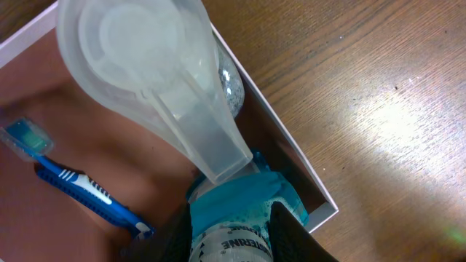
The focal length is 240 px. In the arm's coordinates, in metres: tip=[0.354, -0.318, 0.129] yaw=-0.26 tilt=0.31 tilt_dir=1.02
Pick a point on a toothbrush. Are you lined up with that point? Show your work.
Toothbrush: pixel (23, 137)
Going straight down, the gripper lands at: (231, 214)
Offset right in the image ≈ -0.167 m
Offset up in the image ≈ 0.010 m
Image right, in the arm's axes = (cos(yaw), sin(yaw)) = (cos(-0.26), sin(-0.26)) = (0.966, -0.257)
Image up, in the arm's axes = (-sin(yaw), cos(yaw)) = (0.257, 0.966)
Move = offset right × image right + offset up × image up = -0.167 × (0.966, -0.257) + 0.010 × (0.257, 0.966) = (-0.159, 0.053) m
Goal = tip + move = (0.354, -0.318) + (-0.159, 0.053) = (0.195, -0.265) m
Length of the move = √((-0.159)² + 0.053²) = 0.168 m
Lined up (within 0.02 m)? 0.168 ≥ 0.02, so no
